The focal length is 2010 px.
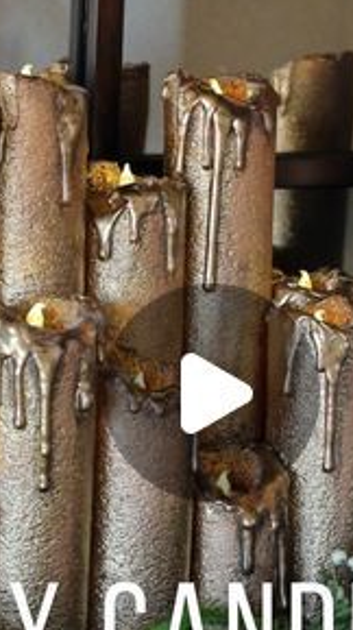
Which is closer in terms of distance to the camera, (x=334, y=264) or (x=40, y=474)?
(x=40, y=474)

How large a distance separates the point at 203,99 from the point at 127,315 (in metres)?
0.11

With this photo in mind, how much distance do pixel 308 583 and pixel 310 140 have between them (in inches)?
10.3

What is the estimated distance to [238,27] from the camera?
1.10 meters

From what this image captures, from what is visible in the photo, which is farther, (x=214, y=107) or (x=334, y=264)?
(x=334, y=264)

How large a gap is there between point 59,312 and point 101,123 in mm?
139

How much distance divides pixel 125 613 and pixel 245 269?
181 millimetres

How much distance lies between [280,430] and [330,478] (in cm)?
4

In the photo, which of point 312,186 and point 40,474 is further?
point 312,186

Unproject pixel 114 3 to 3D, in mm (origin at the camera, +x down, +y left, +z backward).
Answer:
(-156, 31, -1017)

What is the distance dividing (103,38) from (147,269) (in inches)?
5.0

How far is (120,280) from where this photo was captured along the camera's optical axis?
970 mm

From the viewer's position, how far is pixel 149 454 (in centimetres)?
96

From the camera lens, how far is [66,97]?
36.8 inches

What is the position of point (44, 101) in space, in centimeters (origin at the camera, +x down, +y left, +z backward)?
(-10, 6, -93)

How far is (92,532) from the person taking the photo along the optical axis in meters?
0.97

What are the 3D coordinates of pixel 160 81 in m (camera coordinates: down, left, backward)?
(-0.12, 0.01, -1.06)

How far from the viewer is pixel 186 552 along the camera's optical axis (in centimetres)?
98

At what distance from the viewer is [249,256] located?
1.01 metres

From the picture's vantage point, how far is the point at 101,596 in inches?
38.4

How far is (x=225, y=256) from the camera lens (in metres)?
1.00
